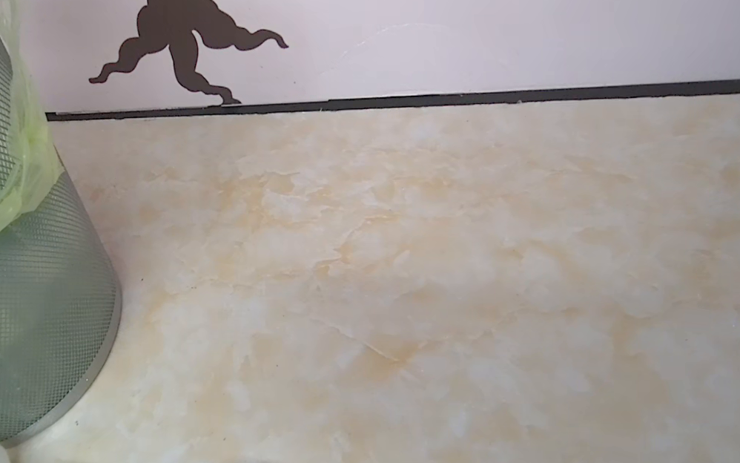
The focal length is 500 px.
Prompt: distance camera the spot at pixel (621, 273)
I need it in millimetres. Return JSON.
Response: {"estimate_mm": 439}

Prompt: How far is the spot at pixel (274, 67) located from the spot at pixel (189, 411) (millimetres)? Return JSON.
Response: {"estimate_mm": 374}

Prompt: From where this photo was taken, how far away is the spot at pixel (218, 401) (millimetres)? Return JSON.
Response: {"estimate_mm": 357}

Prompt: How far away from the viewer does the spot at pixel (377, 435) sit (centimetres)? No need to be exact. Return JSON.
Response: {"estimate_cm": 35}

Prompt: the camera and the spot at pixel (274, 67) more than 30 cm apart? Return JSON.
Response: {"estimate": true}

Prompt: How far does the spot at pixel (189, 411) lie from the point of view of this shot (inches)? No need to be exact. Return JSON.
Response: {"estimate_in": 14}

